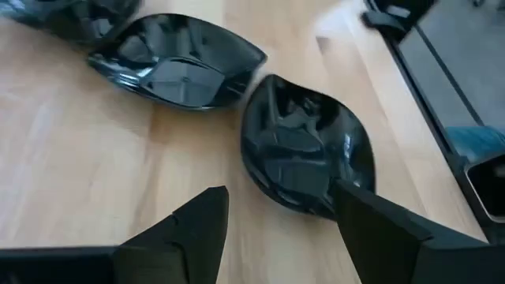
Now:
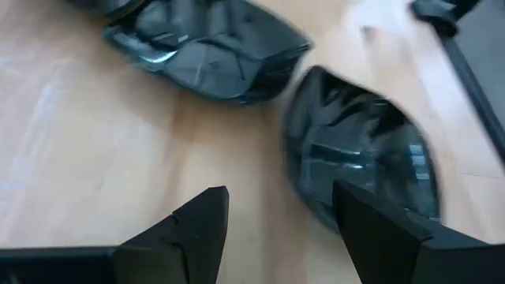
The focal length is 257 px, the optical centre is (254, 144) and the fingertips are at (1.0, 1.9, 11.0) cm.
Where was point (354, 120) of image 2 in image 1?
[306, 118]
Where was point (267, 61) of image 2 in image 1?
[229, 74]
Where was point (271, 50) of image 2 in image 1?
[232, 64]
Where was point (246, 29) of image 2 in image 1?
[209, 49]
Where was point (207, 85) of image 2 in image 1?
[178, 97]
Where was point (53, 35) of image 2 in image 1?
[44, 64]
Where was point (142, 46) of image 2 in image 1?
[121, 68]
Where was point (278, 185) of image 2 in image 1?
[241, 178]
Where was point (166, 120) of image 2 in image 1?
[144, 129]
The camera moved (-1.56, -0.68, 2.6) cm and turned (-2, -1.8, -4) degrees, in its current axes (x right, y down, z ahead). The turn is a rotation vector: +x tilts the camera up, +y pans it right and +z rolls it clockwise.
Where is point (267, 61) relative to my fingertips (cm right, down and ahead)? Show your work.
Match in image 1: (229, 74)
Lens distortion: small
Without the rotation = (229, 74) rotated by (2, 1.8, 4) degrees = (242, 63)
Shift in x = 242 - 267 = -25 px
Pixels from centre = 242 - 254 = -12 px
Depth = (focal length * move right - pixels from centre * move ahead) / shift = (257 * (-1.56) - (-12) * 2.6) / (-25) = (-400.92 - (-31.2)) / (-25) = -369.72 / (-25) = 14.8 cm
Right of the camera = (x - centre x) * depth / focal length = (267 - 254) * 14.8 / 257 = 0.7 cm
Down from the camera = (y - centre y) * depth / focal length = (61 - 144) * 14.8 / 257 = -4.8 cm
Offset = (right, down, depth) - fingertips = (0.7, -4.8, 14.8) - (1.0, 1.9, 11.0) = (-0.3, -6.7, 3.8) cm
Is that point where the fingertips would close? no
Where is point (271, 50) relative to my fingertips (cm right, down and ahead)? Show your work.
Match in image 1: (232, 64)
Lens distortion: small
Without the rotation = (232, 64) rotated by (2, 1.8, 4) degrees = (246, 53)
Shift in x = 246 - 271 = -25 px
Pixels from centre = 246 - 254 = -8 px
Depth = (focal length * move right - pixels from centre * move ahead) / shift = (257 * (-1.56) - (-8) * 2.6) / (-25) = (-400.92 - (-20.8)) / (-25) = -380.12 / (-25) = 15.2 cm
Right of the camera = (x - centre x) * depth / focal length = (271 - 254) * 15.2 / 257 = 1.0 cm
Down from the camera = (y - centre y) * depth / focal length = (50 - 144) * 15.2 / 257 = -5.6 cm
Offset = (right, down, depth) - fingertips = (1.0, -5.6, 15.2) - (1.0, 1.9, 11.0) = (0.0, -7.5, 4.2) cm
Is that point where the fingertips would close? no
